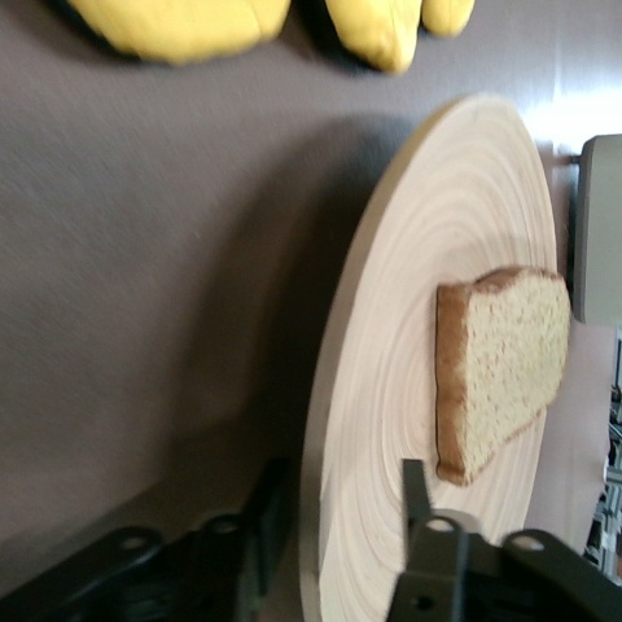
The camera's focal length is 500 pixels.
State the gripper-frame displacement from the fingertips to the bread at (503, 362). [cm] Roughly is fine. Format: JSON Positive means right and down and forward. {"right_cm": 9, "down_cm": -2, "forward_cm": 14}
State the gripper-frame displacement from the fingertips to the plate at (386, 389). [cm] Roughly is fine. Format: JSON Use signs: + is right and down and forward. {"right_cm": 1, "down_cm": -2, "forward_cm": 7}
